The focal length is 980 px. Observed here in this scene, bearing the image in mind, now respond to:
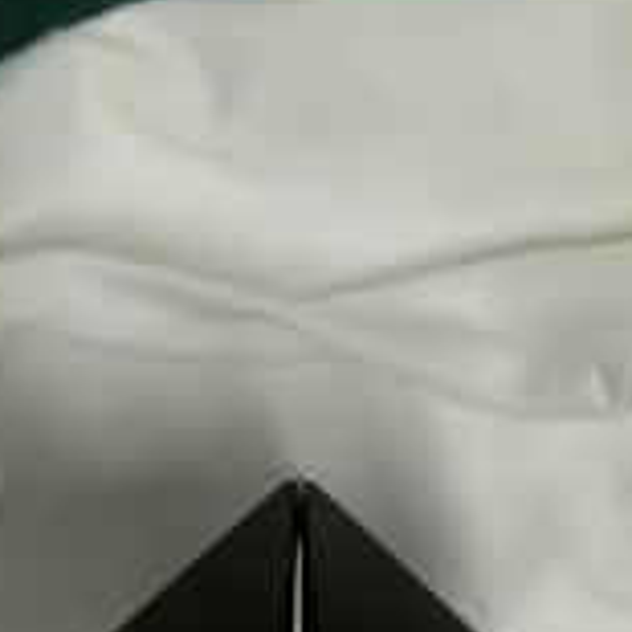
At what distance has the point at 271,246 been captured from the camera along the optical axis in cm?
22.4

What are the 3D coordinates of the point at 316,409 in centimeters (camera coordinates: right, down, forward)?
(0.0, 2.2, 22.9)

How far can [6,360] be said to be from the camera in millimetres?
185

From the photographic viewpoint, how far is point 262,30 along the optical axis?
0.737 feet

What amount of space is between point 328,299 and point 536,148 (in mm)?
82

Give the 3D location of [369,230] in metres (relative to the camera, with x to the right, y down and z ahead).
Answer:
(0.013, -0.021, 0.241)

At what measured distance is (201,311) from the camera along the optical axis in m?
0.212

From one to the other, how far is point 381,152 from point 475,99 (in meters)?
0.037

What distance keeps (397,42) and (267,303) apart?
0.256ft

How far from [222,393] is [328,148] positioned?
0.214ft

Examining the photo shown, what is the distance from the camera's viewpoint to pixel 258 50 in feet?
0.734

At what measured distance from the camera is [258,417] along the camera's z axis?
0.219m

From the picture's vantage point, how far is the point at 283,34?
0.228m

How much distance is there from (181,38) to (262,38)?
2.2 centimetres

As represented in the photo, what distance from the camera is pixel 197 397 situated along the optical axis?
0.210 m

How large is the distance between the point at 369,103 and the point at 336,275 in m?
0.044

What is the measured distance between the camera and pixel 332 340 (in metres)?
0.233

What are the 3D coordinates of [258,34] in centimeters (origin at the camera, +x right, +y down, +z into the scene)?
(-1.3, -6.4, 22.4)
